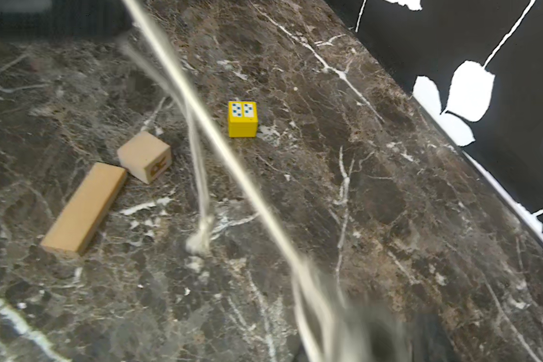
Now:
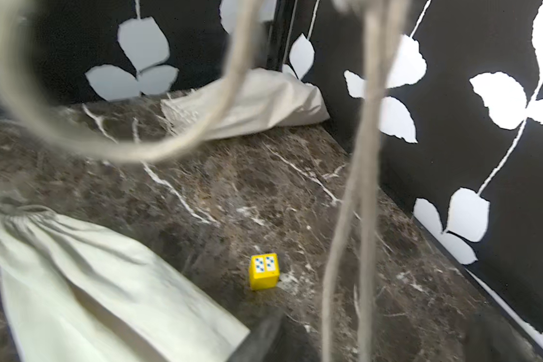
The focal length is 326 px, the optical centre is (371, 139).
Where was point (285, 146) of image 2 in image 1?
[274, 8]
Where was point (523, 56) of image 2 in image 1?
out of view
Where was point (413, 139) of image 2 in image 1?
[417, 6]
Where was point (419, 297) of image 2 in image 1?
[408, 166]
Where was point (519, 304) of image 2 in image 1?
[512, 184]
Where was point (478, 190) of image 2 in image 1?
[484, 63]
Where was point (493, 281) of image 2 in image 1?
[488, 162]
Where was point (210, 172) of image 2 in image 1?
[189, 23]
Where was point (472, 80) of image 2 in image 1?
out of view
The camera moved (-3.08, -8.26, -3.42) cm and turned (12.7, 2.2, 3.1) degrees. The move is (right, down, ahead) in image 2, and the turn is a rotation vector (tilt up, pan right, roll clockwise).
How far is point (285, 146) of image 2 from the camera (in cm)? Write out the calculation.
Same point in image 1: (274, 8)
Lens distortion: small, but non-square pixels can throw off triangulation
Estimated depth ≈ 60.2 cm
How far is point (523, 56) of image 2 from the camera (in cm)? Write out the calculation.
Same point in image 1: out of view, so can't triangulate
Estimated depth ≈ 44.2 cm
